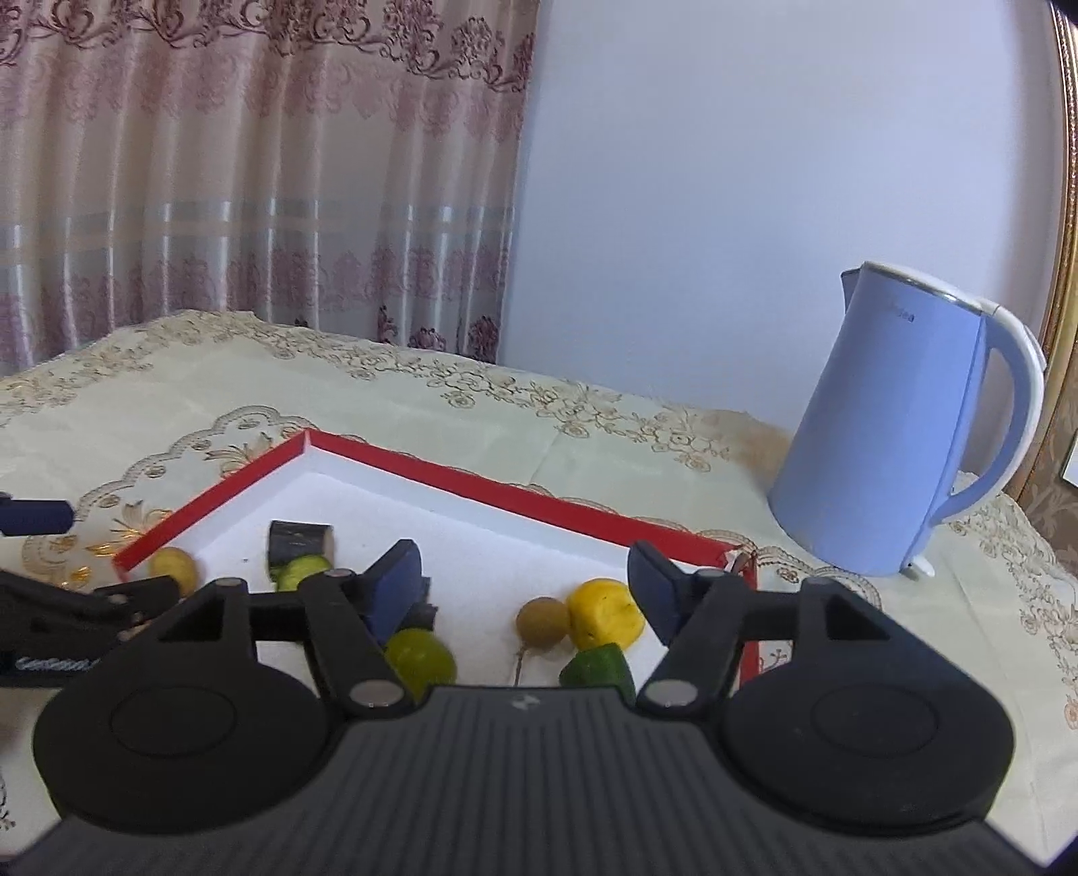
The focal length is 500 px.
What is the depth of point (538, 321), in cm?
133.3
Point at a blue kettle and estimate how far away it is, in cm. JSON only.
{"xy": [862, 484], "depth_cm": 31.7}
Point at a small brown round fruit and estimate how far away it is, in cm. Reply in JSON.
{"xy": [544, 618], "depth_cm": 24.2}
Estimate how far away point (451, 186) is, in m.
1.16
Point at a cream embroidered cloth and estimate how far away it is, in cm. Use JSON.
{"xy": [125, 427], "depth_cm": 37.2}
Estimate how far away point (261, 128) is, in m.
0.78
